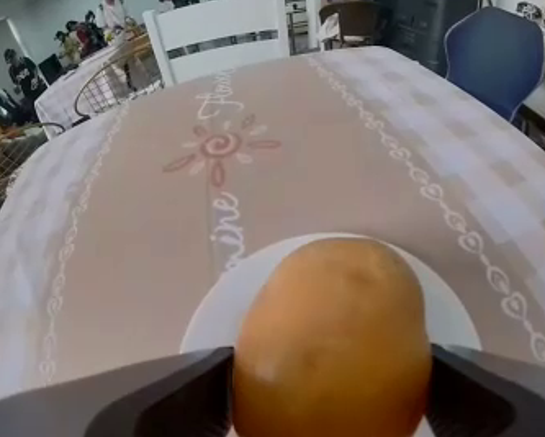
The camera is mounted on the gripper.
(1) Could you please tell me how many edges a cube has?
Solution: Twelve edges
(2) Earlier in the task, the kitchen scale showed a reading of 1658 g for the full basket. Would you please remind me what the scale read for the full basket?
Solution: 1658 g
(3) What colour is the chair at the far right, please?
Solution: The chair at the far right is blue.
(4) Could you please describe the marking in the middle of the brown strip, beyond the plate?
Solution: It is a reddish spiral with petal-like shapes around it, resembling a sun or flower.
(5) Given the point at (138, 185) and the food at (331, 360), return the one farther from the camera.
Solution: The point at (138, 185).
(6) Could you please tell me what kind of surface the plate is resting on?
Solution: A table covered with a tablecloth
